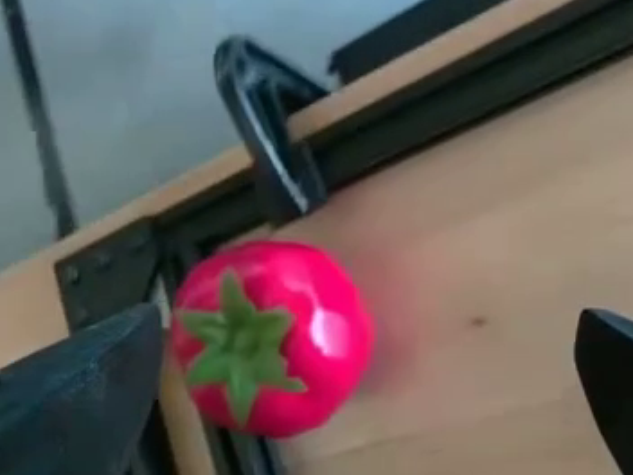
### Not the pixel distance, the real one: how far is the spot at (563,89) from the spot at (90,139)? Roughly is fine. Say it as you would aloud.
One hundred forty-four centimetres

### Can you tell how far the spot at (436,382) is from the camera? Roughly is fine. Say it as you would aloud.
Twenty-two centimetres

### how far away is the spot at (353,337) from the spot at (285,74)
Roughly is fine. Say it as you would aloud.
Twelve centimetres

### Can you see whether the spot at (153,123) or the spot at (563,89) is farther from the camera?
The spot at (153,123)

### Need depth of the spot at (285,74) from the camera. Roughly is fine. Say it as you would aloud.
Twenty-four centimetres

